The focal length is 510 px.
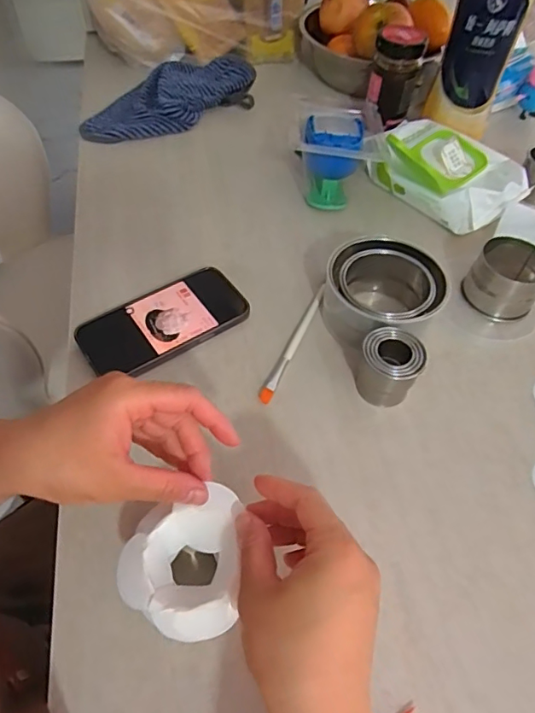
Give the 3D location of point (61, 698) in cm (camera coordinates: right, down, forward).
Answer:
(-13.1, 21.8, 31.6)

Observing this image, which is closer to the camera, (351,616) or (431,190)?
(351,616)

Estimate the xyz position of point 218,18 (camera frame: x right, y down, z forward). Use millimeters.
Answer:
(-71, -495, 761)

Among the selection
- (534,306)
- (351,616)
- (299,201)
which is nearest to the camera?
(351,616)

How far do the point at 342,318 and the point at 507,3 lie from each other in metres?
0.392

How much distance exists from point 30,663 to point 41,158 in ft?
2.778

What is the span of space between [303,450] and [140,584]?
17.3 centimetres

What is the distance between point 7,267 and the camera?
3.276ft

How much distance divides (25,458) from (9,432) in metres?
0.021

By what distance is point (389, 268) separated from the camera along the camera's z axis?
499 mm

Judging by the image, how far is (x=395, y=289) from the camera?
0.525m

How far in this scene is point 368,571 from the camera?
270 mm

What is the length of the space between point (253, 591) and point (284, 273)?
359 millimetres

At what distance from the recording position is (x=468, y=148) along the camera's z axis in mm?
610

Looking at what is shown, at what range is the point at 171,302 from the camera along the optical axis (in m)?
0.504

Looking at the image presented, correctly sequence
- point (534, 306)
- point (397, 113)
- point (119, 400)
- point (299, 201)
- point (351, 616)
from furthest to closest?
point (397, 113), point (299, 201), point (534, 306), point (119, 400), point (351, 616)

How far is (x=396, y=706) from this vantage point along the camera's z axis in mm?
322

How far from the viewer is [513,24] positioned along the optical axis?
22.76 inches

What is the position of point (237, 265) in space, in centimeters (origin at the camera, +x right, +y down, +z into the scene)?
(-3.3, -9.9, 55.9)

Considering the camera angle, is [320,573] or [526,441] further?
[526,441]

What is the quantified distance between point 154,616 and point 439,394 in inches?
12.15

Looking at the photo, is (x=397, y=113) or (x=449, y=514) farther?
(x=397, y=113)

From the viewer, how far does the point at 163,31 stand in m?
0.745
